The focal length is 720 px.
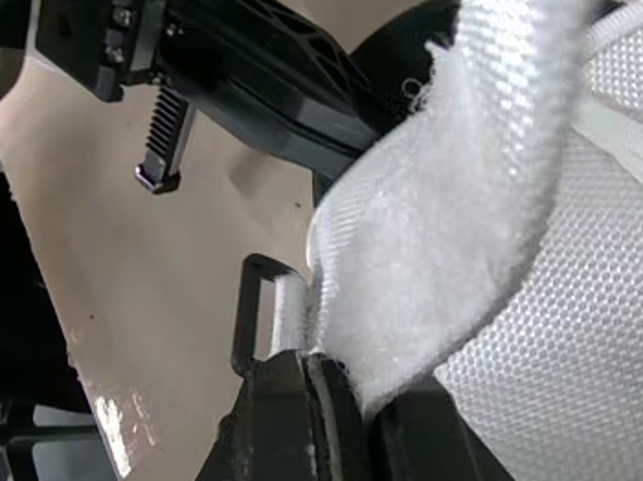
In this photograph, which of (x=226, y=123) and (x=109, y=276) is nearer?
(x=226, y=123)

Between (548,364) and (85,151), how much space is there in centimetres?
23.9

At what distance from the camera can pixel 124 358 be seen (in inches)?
10.29

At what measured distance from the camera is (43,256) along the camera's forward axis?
1.045 ft

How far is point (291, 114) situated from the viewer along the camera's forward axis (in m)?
0.179

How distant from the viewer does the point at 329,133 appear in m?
0.179

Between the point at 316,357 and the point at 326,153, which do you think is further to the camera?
the point at 326,153

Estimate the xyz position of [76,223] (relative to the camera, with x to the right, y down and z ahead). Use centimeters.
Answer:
(-10.7, -0.8, 30.4)

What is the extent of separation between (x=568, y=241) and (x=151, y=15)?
115 millimetres

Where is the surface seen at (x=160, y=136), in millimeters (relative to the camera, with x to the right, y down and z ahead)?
(-51, -33, 226)

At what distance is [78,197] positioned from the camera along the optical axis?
0.307m

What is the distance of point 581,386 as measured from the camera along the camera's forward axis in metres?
0.128

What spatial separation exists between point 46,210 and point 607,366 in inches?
10.58

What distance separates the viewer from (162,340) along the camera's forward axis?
0.814 ft

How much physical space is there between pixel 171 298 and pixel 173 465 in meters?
0.058

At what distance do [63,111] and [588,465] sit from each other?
0.285 m

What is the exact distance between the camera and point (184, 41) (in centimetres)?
18.8

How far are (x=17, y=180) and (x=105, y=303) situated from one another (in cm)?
11.4

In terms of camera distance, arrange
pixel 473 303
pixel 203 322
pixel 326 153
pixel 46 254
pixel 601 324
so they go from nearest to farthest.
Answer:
pixel 473 303 → pixel 601 324 → pixel 326 153 → pixel 203 322 → pixel 46 254

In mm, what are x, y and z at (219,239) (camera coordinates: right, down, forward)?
(-34, 0, 238)

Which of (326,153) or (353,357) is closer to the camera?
(353,357)

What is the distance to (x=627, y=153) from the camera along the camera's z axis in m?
0.140

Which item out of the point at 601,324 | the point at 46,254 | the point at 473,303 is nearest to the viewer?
the point at 473,303
